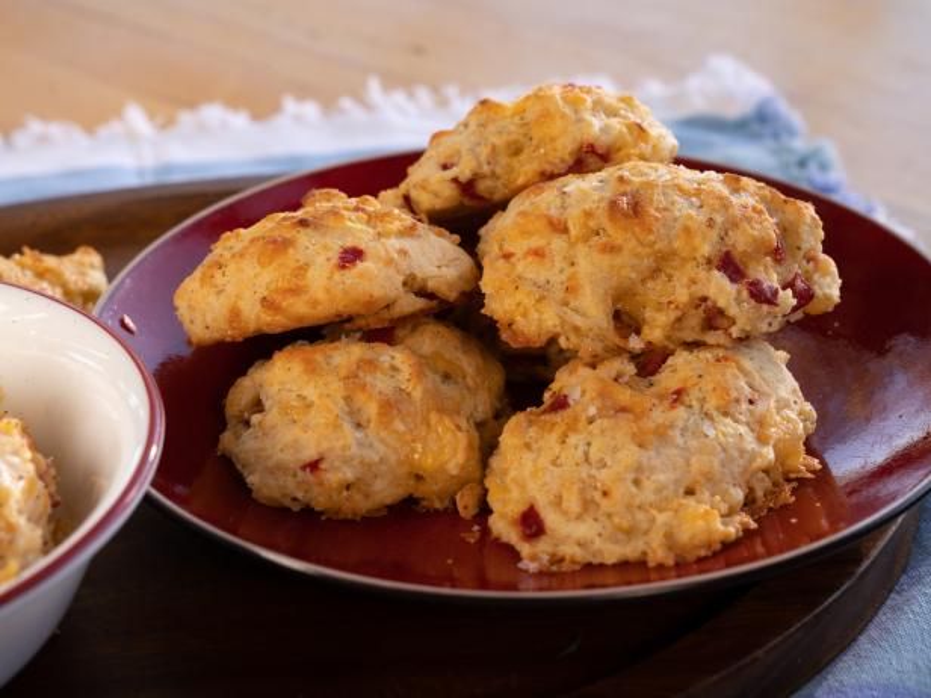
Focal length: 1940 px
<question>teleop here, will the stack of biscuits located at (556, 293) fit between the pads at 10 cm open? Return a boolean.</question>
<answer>false</answer>
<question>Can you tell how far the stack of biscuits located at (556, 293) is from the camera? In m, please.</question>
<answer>approximately 0.422 m</answer>
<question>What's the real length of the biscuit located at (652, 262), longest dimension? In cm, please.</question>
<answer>approximately 7.5 cm</answer>
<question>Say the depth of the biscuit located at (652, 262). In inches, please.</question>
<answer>approximately 16.6 in</answer>
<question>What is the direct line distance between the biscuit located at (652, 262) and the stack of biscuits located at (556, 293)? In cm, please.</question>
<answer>approximately 2.2 cm</answer>
